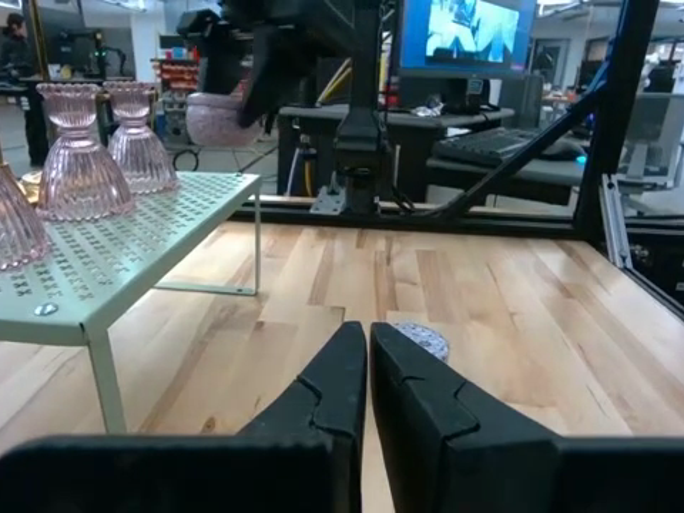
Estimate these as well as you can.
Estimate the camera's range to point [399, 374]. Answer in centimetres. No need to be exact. 8 cm
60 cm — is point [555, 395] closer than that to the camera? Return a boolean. true
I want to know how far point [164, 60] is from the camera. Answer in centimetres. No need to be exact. 315 cm
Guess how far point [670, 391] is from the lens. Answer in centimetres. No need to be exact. 36 cm
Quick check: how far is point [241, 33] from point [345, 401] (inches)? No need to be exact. 16 in
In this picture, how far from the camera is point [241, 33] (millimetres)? 408 mm
